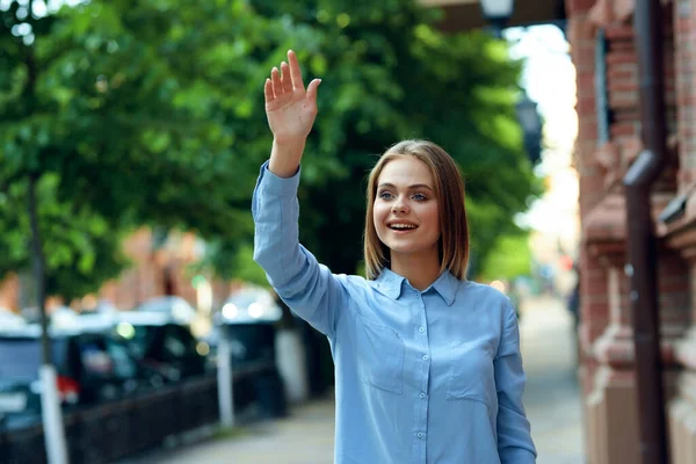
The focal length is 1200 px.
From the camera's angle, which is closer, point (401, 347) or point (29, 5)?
point (401, 347)

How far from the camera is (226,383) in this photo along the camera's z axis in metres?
16.1

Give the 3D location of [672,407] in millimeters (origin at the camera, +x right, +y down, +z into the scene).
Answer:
(1840, 997, 6805)

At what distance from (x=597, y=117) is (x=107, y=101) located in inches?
164

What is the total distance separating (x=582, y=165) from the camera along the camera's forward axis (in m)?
9.59

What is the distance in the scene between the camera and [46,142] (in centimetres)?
958

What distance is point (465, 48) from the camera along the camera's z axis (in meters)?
19.7

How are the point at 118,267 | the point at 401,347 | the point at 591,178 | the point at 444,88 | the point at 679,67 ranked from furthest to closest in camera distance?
1. the point at 118,267
2. the point at 444,88
3. the point at 591,178
4. the point at 679,67
5. the point at 401,347

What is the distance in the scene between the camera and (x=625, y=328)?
8117 mm

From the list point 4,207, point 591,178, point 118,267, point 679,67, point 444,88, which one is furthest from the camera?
point 118,267

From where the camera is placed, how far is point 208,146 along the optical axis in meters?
11.0

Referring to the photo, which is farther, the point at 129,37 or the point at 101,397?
the point at 101,397

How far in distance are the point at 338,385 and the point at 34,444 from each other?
25.3 ft

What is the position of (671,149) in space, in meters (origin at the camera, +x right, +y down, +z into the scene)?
(1.89, -0.48, 7.00)

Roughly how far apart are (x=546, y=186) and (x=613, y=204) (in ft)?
54.7

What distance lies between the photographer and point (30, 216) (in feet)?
33.5

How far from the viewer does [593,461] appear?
913cm

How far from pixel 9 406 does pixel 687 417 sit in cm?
733

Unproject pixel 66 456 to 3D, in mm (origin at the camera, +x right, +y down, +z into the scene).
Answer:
(-2566, 2048, 10938)

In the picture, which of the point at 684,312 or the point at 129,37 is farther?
the point at 129,37

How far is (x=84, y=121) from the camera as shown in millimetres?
9859

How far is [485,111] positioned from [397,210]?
57.3 ft

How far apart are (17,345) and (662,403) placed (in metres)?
7.01
